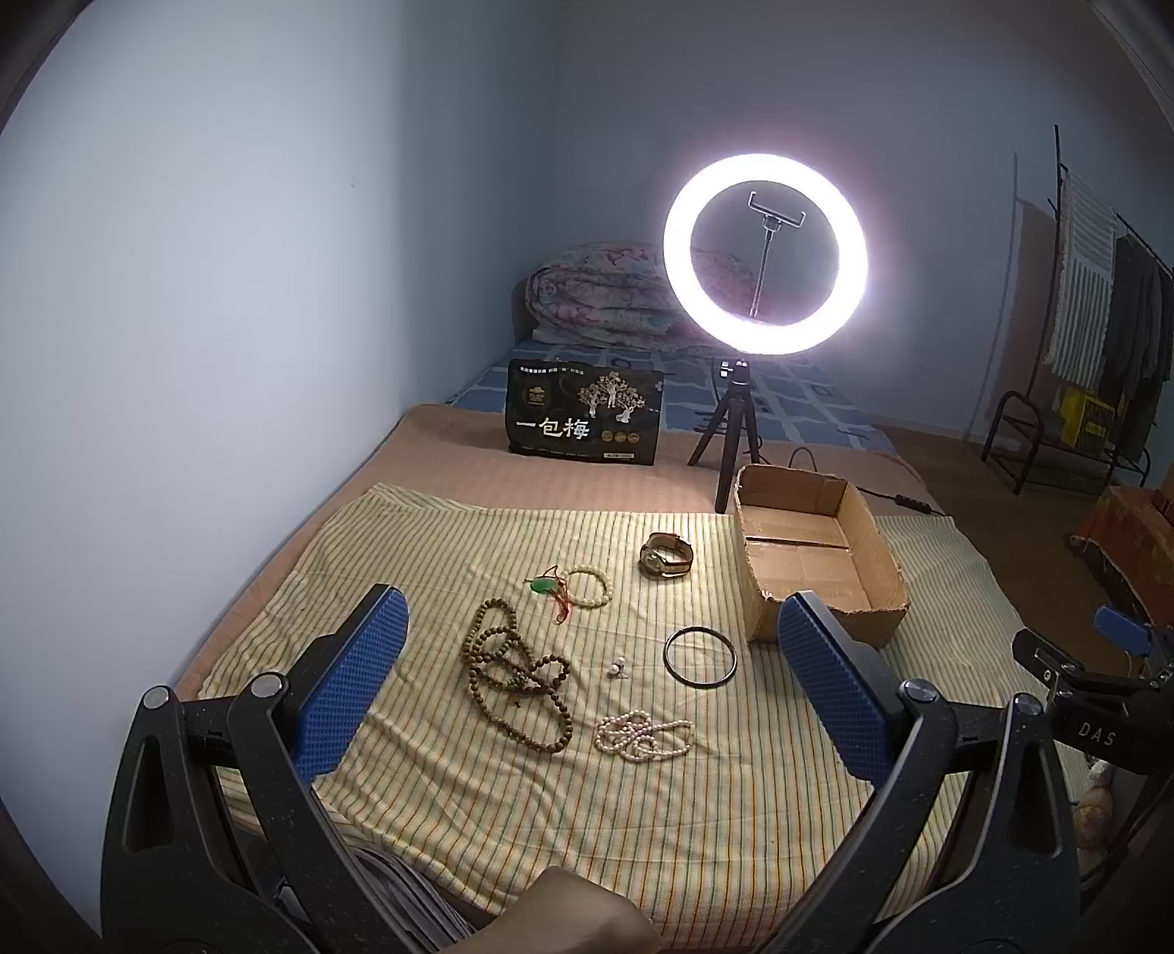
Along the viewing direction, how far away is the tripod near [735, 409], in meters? 0.580 meters
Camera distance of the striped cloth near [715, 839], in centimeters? 22.4 centimeters
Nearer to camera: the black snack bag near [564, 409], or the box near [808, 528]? the box
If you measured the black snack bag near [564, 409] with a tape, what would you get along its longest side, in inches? 9.0 inches
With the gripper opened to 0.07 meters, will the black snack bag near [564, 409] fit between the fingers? no
